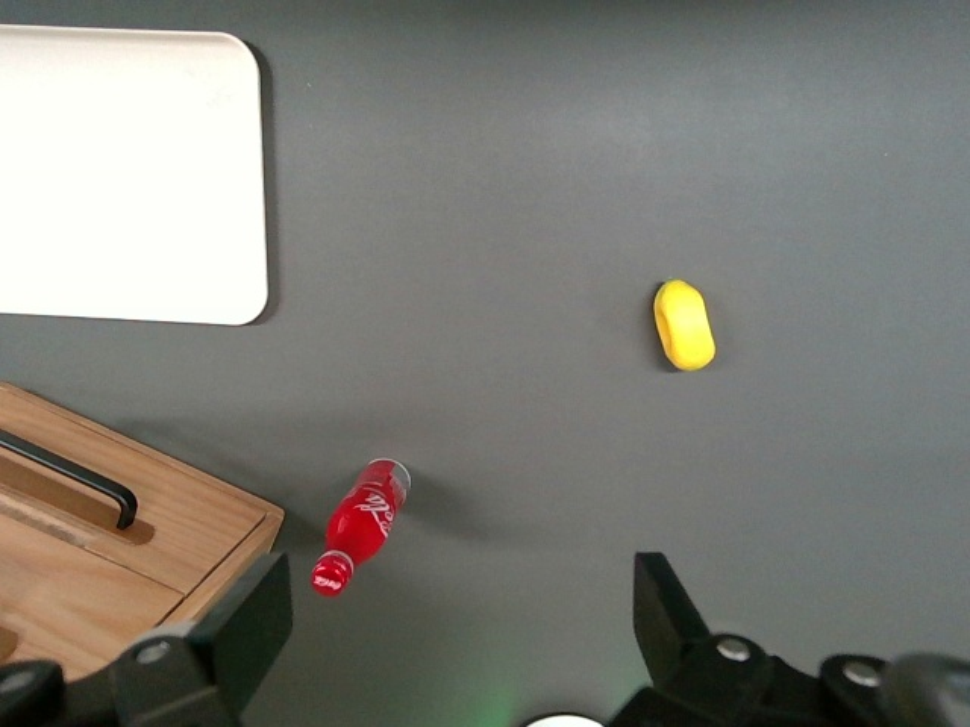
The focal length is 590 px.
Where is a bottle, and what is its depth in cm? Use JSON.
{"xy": [358, 529], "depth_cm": 49.1}
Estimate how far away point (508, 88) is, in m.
0.523
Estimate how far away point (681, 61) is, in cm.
51.2
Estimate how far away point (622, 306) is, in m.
0.562
